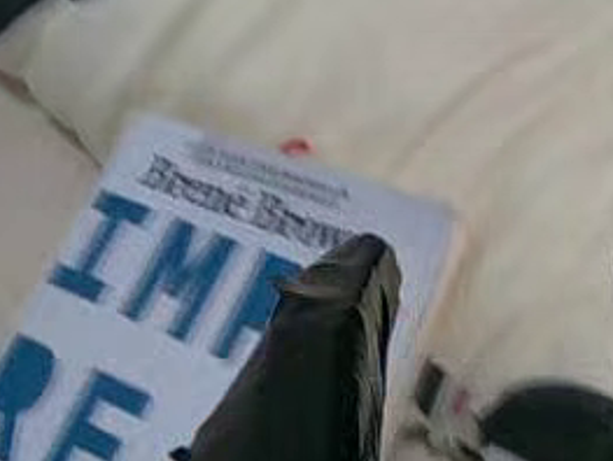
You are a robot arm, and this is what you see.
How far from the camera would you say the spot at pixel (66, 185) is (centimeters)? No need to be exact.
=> 45 cm
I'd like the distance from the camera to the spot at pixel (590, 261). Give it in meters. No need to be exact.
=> 0.30 m
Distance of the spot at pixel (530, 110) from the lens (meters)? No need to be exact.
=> 0.34 m
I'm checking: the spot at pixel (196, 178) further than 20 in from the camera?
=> no
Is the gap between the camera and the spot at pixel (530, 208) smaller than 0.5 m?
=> yes
